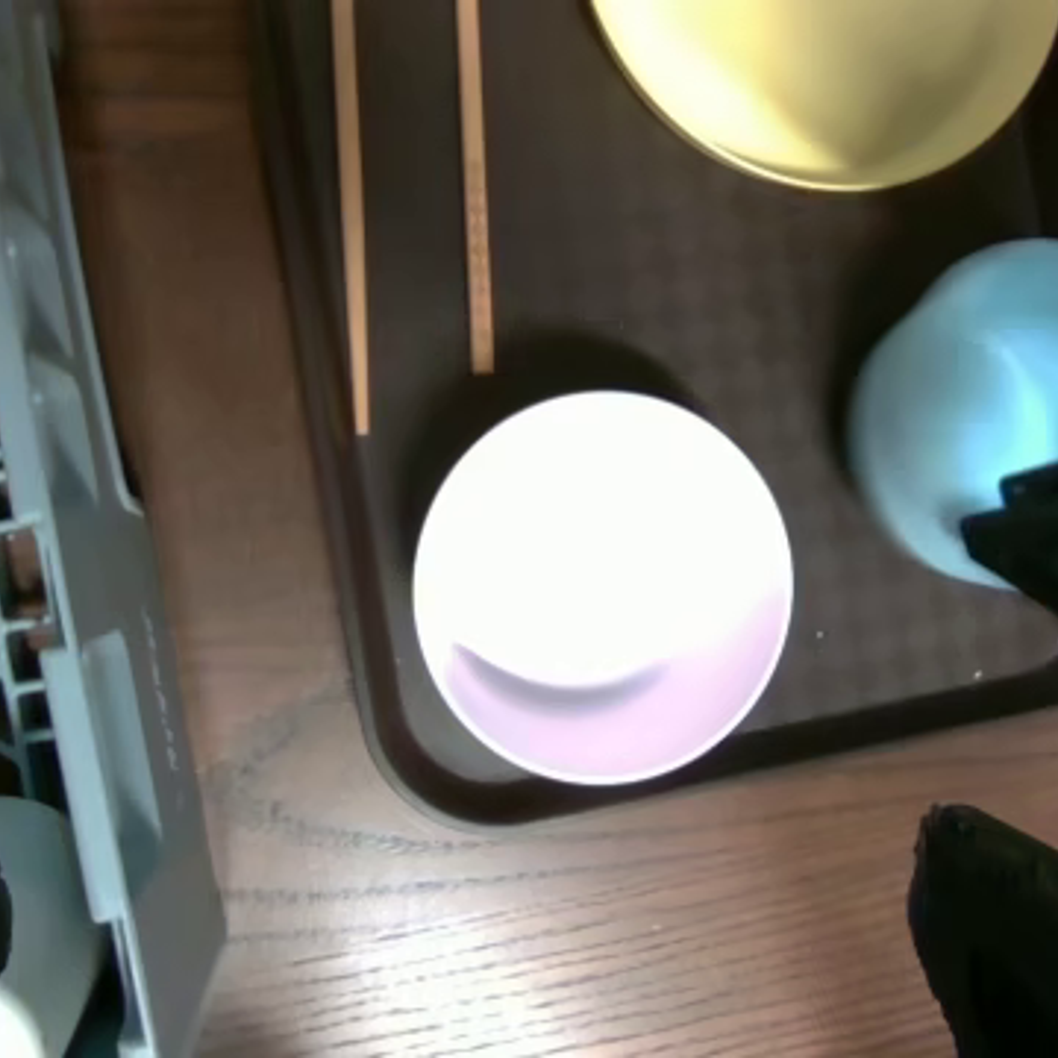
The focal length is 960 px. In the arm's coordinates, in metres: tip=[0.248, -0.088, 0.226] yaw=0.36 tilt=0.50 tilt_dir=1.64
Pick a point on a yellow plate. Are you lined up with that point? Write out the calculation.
Yellow plate: pixel (836, 92)
Going straight down, the gripper lands at: (331, 644)
Gap right in the picture ≈ 0.181 m
Gap up in the picture ≈ 0.203 m
Picture right, in the arm's axes = (cos(yaw), sin(yaw)) = (cos(0.36), sin(0.36)) = (0.936, 0.352)
Picture up, in the arm's axes = (-sin(yaw), cos(yaw)) = (-0.352, 0.936)
Move = gap right × picture right + gap up × picture up = 0.181 × (0.936, 0.352) + 0.203 × (-0.352, 0.936) = (0.098, 0.254) m
Goal = tip + move = (0.248, -0.088) + (0.098, 0.254) = (0.346, 0.166) m
Distance to move = √(0.098² + 0.254²) = 0.272 m
Lined up (within 0.02 m)? 0.272 ≥ 0.02, so no
